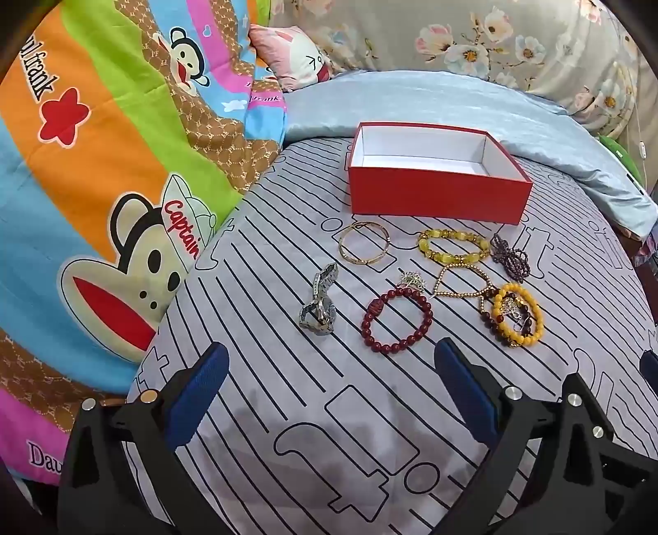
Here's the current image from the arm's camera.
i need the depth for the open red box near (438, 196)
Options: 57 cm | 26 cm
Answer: 26 cm
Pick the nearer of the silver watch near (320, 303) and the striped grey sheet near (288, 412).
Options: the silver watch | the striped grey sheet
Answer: the striped grey sheet
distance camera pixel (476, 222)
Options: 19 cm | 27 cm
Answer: 27 cm
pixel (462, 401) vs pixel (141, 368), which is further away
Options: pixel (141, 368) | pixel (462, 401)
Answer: pixel (141, 368)
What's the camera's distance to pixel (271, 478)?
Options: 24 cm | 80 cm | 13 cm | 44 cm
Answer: 13 cm
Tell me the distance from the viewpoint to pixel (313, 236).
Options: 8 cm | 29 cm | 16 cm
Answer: 29 cm
